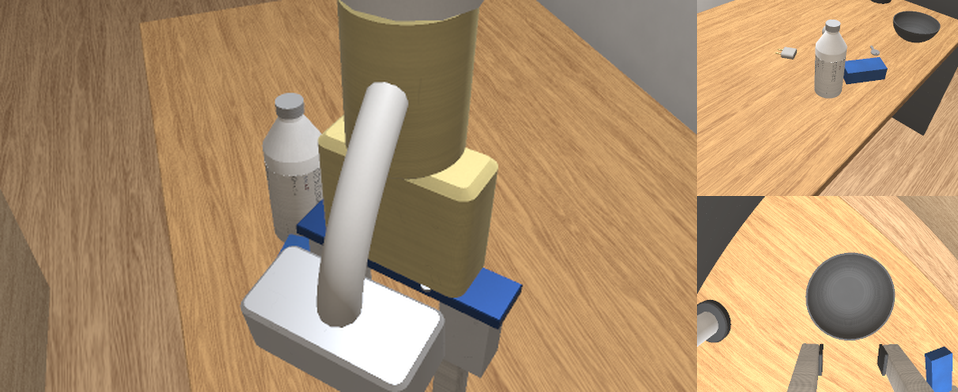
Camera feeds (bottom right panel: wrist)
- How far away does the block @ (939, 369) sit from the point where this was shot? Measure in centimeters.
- 37.2 centimeters
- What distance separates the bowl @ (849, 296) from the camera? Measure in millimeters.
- 376 millimeters
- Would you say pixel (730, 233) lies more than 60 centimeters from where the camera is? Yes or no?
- no
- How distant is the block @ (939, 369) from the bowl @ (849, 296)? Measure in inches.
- 9.7 inches
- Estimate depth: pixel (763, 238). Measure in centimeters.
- 36.1 centimeters
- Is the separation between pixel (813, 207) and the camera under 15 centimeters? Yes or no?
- no
